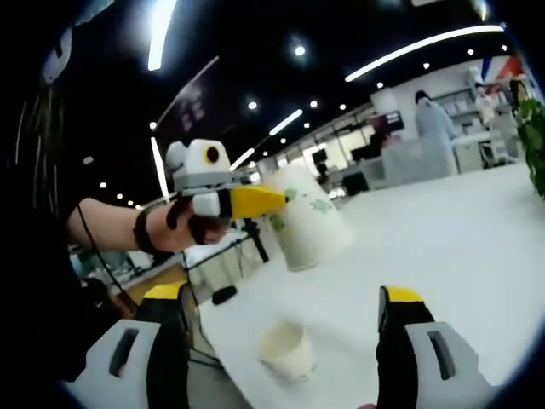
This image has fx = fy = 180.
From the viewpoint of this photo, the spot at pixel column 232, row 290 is 56 cm away.
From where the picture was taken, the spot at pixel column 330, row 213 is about 15 cm away.
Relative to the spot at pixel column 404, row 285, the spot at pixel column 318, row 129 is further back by 495 cm.
